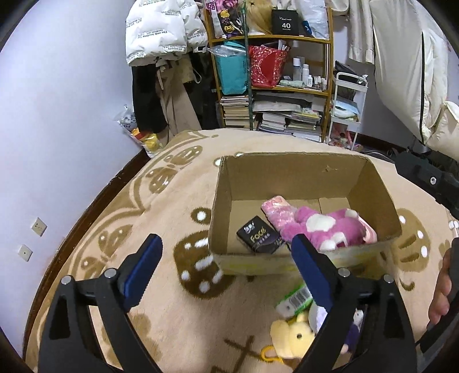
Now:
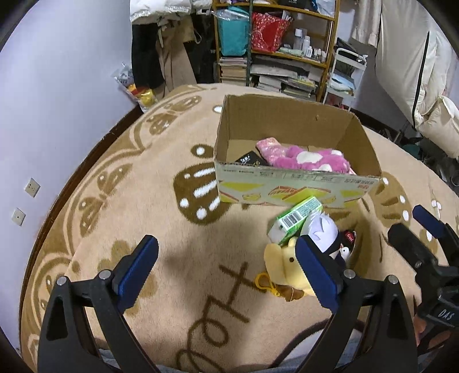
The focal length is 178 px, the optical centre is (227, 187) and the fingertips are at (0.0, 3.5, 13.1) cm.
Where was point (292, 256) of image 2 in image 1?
[300, 331]
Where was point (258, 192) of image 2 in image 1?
[263, 269]
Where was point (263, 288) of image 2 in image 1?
[270, 359]
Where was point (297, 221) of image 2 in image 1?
[306, 299]
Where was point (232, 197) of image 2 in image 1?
[236, 272]
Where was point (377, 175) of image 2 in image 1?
[395, 232]
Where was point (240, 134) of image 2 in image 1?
[243, 196]
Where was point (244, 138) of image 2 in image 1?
[248, 199]
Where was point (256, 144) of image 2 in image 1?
[261, 206]
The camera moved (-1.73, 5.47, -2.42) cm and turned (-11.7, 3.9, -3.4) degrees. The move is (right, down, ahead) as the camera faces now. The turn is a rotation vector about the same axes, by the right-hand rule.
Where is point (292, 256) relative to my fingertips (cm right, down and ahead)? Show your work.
In image 1: (300, 331)
Lens distortion: too large to triangulate
Estimated depth ≈ 20.3 cm
Right of the camera ≈ 8.3 cm
Down from the camera ≈ 8.8 cm
From the fingertips = (right, down, depth) - fingertips = (8.3, 8.8, 20.3) - (0.0, 3.5, 13.1) = (8.3, 5.3, 7.2) cm
Between the fingers? no
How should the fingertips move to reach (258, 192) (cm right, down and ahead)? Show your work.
In image 1: (263, 269)
Lens distortion: too large to triangulate
Estimated depth ≈ 24.7 cm
Right of the camera = (x - centre x) × depth / focal length = (258 - 227) × 24.7 / 178 = 4.3 cm
Down from the camera = (y - centre y) × depth / focal length = (192 - 187) × 24.7 / 178 = 0.7 cm
From the fingertips = (right, down, depth) - fingertips = (4.3, 0.7, 24.7) - (0.0, 3.5, 13.1) = (4.3, -2.8, 11.6) cm
Between the fingers? no
